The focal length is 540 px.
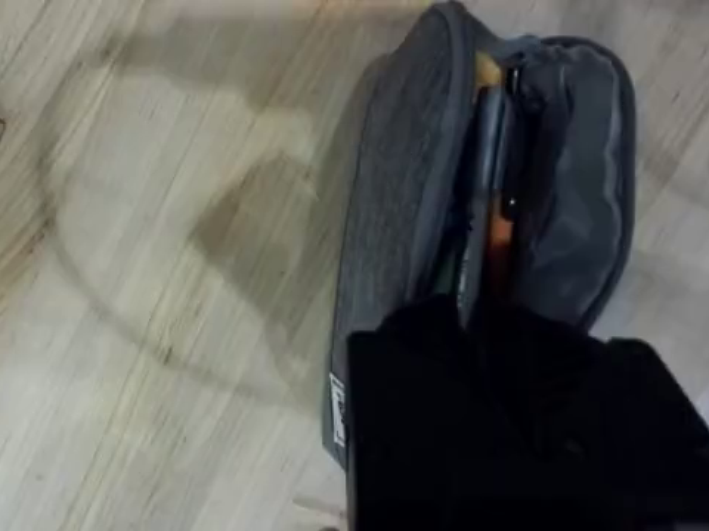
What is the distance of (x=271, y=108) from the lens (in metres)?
0.265

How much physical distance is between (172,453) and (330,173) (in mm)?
179

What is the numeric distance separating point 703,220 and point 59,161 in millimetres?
338

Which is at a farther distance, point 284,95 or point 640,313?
point 640,313

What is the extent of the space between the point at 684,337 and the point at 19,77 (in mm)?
376

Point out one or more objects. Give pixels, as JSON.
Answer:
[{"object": "bag", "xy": [406, 221]}]

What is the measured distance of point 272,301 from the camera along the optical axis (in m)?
0.285

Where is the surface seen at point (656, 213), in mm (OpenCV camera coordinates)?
(162, -28, 296)

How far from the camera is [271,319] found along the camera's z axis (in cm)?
28.7

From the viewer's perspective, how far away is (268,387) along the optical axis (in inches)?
11.60

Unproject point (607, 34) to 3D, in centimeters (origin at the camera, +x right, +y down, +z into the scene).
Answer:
(12.6, -11.5, 27.4)

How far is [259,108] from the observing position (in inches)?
10.40

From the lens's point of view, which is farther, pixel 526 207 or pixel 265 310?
pixel 265 310

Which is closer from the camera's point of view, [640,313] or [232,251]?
[232,251]

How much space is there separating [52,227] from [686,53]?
33.2 centimetres

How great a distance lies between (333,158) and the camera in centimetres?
27.2

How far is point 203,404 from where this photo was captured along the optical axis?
0.293 m

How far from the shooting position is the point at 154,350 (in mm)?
284
